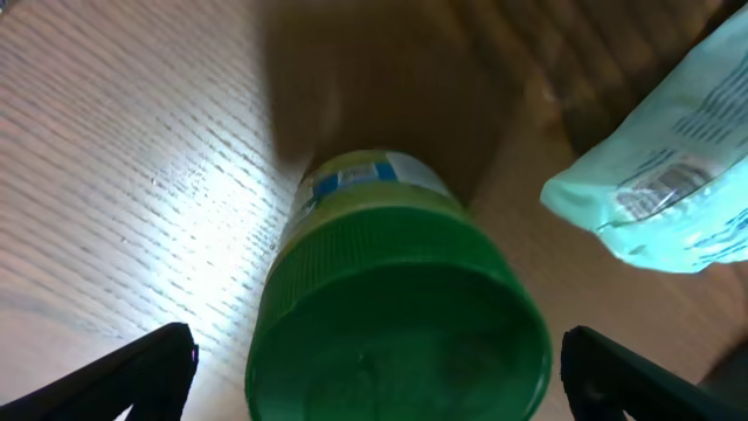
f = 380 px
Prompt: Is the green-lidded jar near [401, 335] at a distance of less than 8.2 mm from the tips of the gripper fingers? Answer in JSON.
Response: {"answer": false}

